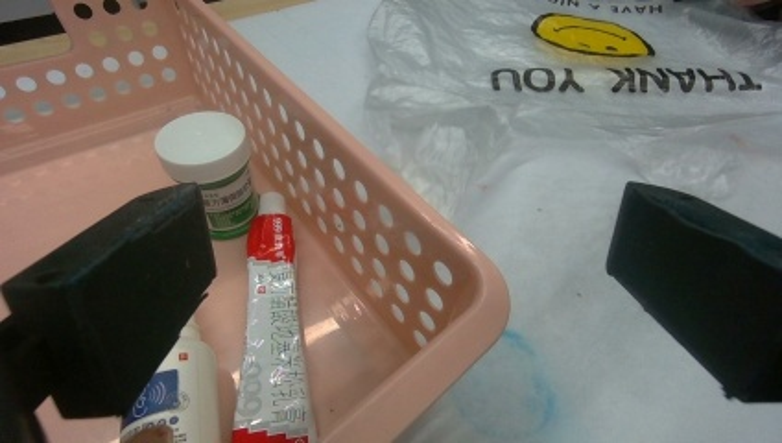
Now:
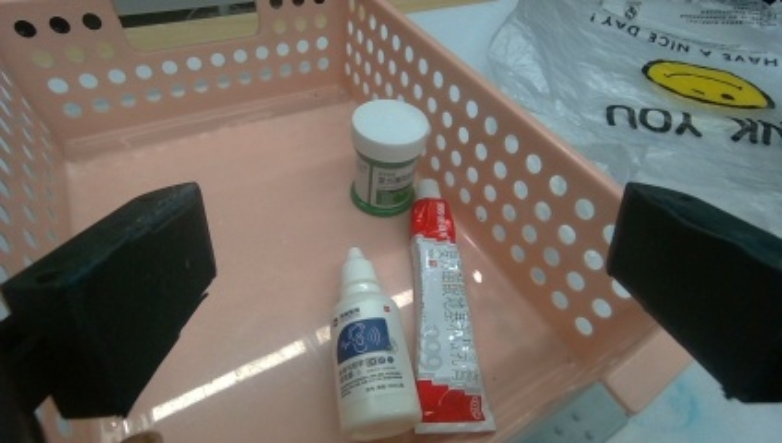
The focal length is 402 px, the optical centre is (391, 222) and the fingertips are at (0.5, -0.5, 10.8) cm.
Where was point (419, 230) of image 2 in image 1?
[253, 252]
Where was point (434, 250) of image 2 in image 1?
[265, 273]
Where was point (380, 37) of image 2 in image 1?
[205, 42]
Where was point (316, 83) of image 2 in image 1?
[167, 97]
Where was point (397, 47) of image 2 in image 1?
[218, 51]
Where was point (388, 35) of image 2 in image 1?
[209, 39]
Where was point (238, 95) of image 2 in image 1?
[70, 120]
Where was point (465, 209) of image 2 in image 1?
[310, 220]
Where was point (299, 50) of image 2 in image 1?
[133, 63]
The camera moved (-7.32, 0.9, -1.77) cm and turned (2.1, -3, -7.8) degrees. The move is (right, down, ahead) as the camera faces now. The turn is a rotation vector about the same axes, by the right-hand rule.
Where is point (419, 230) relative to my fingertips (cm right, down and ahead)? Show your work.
In image 1: (253, 252)
Lens distortion: small
With the camera's turn undone = (253, 252) rotated by (-2.1, 3, 7.8) degrees = (272, 249)
Parallax in x = 272 - 419 = -147 px
Pixels from centre = 272 - 391 = -119 px
Depth = (focal length * move right - pixels from centre * move ahead) / parallax = (402 * (-7.32) - (-119) * (-1.77)) / (-147) = (-2942.64 - 210.63) / (-147) = -3153.27 / (-147) = 21.5 cm
Right of the camera = (x - centre x) * depth / focal length = (419 - 391) * 21.5 / 402 = 1.5 cm
Down from the camera = (y - centre y) * depth / focal length = (230 - 222) * 21.5 / 402 = 0.4 cm
From the fingertips = (right, down, depth) - fingertips = (1.5, 0.4, 21.5) - (0.5, -0.5, 10.8) = (1.0, 0.9, 10.7) cm
Between the fingers? no
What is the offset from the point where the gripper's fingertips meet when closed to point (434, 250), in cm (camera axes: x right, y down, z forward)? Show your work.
In image 1: (265, 273)
Lens distortion: small
With the camera's turn undone = (265, 273) rotated by (-2.1, 3, 7.8) degrees = (281, 271)
Parallax in x = 281 - 434 = -153 px
Pixels from centre = 281 - 391 = -110 px
Depth = (focal length * move right - pixels from centre * move ahead) / parallax = (402 * (-7.32) - (-110) * (-1.77)) / (-153) = (-2942.64 - 194.7) / (-153) = -3137.34 / (-153) = 20.5 cm
Right of the camera = (x - centre x) * depth / focal length = (434 - 391) * 20.5 / 402 = 2.2 cm
Down from the camera = (y - centre y) * depth / focal length = (250 - 222) * 20.5 / 402 = 1.4 cm
From the fingertips = (right, down, depth) - fingertips = (2.2, 1.4, 20.5) - (0.5, -0.5, 10.8) = (1.7, 1.9, 9.7) cm
Between the fingers? no
